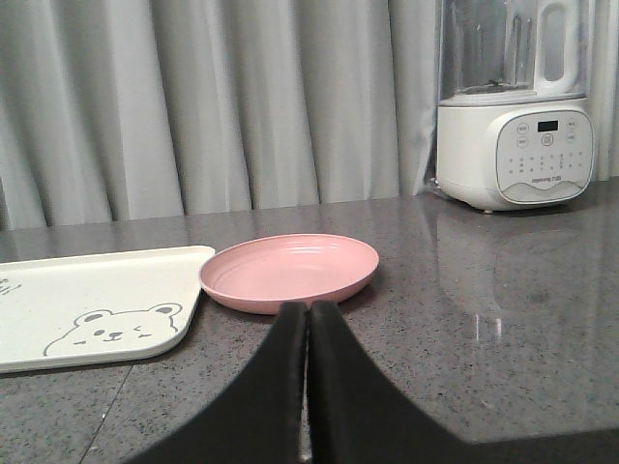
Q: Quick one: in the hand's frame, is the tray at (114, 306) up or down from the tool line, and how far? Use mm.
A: down 197
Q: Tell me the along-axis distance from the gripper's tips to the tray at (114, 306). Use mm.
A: 335
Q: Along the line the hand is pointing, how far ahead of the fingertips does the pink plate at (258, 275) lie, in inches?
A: 15.3
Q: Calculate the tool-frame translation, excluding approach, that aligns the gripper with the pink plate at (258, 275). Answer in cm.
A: left 5.4, down 18.9
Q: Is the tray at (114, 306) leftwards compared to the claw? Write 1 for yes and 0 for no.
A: 1
